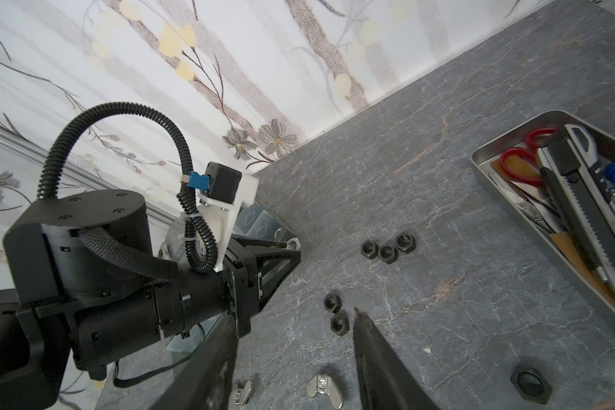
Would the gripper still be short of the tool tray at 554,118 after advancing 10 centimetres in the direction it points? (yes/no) yes
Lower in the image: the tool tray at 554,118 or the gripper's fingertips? the gripper's fingertips
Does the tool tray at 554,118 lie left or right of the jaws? right
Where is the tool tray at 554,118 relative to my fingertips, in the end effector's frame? right by 26.9 centimetres, up by 4.6 centimetres, forward by 18.1 centimetres
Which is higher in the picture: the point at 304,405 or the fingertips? the fingertips
